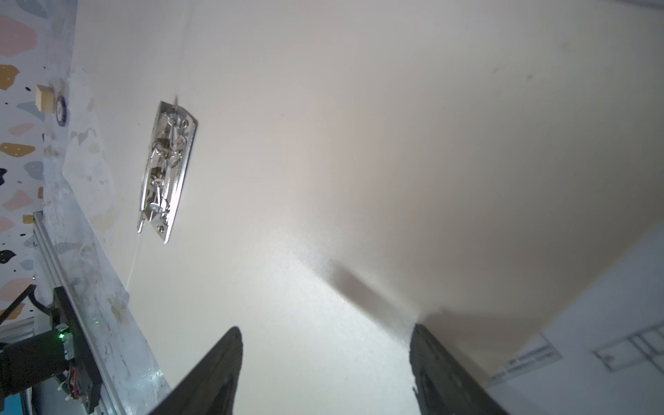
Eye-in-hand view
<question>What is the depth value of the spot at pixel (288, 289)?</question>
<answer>0.130 m</answer>
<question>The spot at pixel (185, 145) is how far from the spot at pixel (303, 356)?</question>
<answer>0.156 m</answer>
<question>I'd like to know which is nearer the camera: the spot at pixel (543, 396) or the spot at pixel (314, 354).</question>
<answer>the spot at pixel (543, 396)</answer>
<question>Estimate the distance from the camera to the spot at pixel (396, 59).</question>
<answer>0.093 m</answer>
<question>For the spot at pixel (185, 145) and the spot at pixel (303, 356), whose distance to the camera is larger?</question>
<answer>the spot at pixel (185, 145)</answer>
